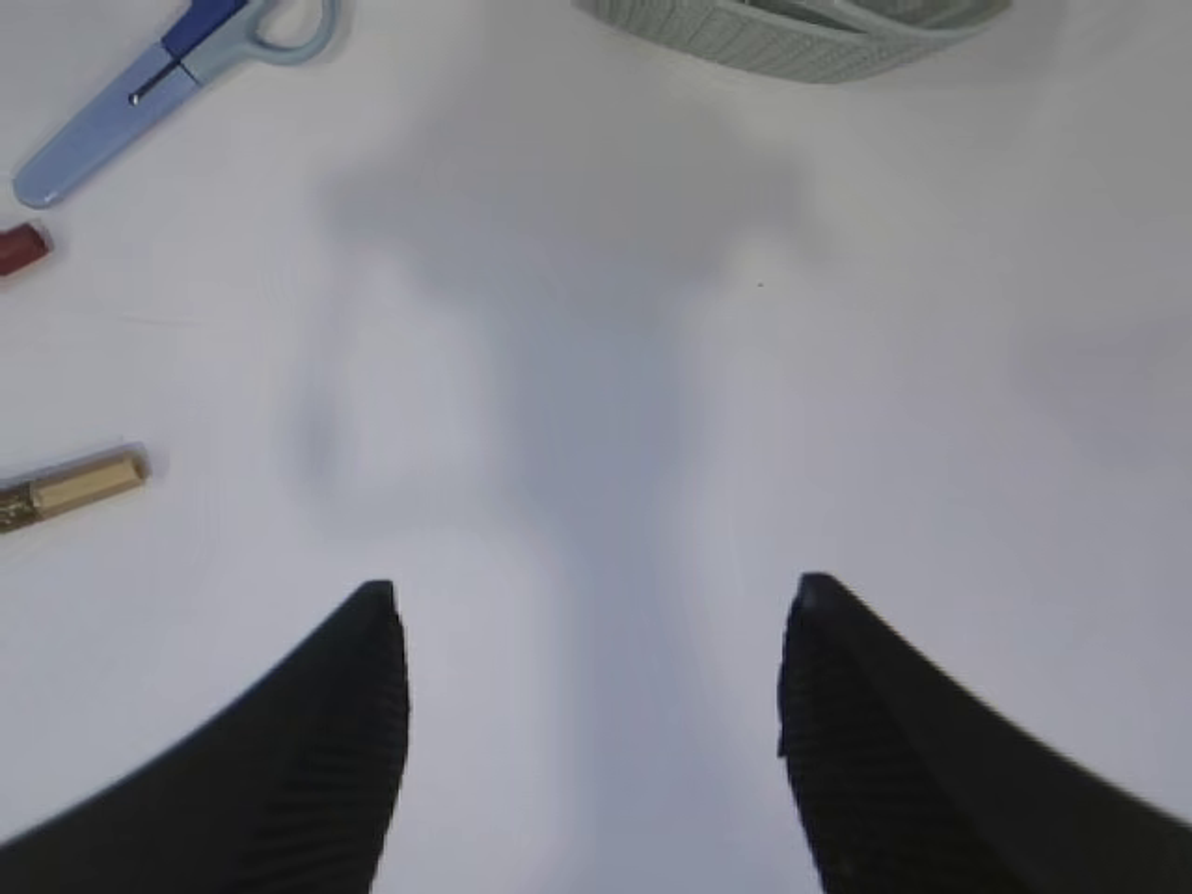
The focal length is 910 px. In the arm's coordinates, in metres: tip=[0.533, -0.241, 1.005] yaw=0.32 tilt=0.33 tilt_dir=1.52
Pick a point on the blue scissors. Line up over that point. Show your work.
Blue scissors: pixel (213, 38)
Going straight down, the gripper lands at: (507, 412)
Offset right in the picture ≈ -0.094 m
Offset up in the picture ≈ 0.126 m
Picture right, in the arm's axes = (cos(yaw), sin(yaw)) = (cos(0.32), sin(0.32)) = (0.949, 0.315)
Picture up, in the arm's axes = (-sin(yaw), cos(yaw)) = (-0.315, 0.949)
Move = offset right × picture right + offset up × picture up = -0.094 × (0.949, 0.315) + 0.126 × (-0.315, 0.949) = (-0.129, 0.090) m
Target = tip + move = (0.533, -0.241) + (-0.129, 0.090) = (0.404, -0.151) m
Distance to move = √((-0.129)² + 0.090²) = 0.157 m
Lined up to begin with (within 0.02 m)? 0.157 ≥ 0.02, so no
